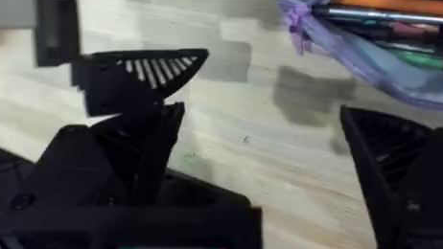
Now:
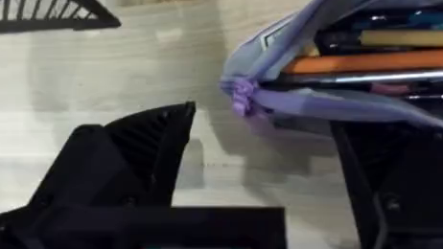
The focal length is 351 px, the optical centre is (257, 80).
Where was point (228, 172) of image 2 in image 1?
[269, 74]
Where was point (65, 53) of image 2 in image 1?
out of view
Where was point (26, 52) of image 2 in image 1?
out of view
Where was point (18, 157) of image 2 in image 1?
[108, 34]
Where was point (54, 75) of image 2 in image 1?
out of view
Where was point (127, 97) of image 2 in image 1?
[199, 0]
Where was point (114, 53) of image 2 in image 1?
out of view
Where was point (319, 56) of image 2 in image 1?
out of view
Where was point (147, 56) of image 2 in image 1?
out of view
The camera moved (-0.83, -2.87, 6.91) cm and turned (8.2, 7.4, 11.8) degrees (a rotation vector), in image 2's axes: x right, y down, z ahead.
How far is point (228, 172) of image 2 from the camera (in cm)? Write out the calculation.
Same point in image 1: (269, 74)
Lens distortion: small
With the camera's turn undone = (269, 74) rotated by (-8.2, -7.4, -11.8) degrees = (227, 127)
Parallax in y = 127 - 172 = -45 px
Pixels from centre = 127 - 80 = 47 px
Depth = (focal length * move down - pixels from centre * move ahead) / parallax = (351 * (-2.87) - 47 * 6.91) / (-45) = (-1007.37 - 324.77) / (-45) = -1332.14 / (-45) = 29.6 cm
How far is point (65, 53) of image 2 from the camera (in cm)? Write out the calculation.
Same point in image 1: out of view, so can't triangulate
Depth by eye ~ 32.7 cm
